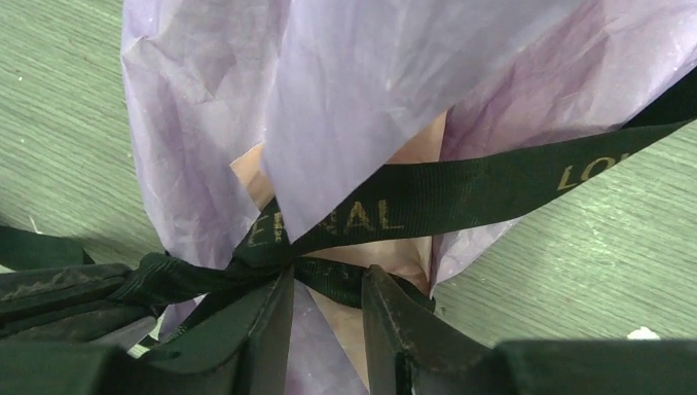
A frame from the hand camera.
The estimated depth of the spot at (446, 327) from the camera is 3.5 inches.
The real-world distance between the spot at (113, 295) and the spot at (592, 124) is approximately 5.5 inches.
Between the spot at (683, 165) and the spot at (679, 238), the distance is 1.0 inches.
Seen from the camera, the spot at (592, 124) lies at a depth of 5.5 inches.
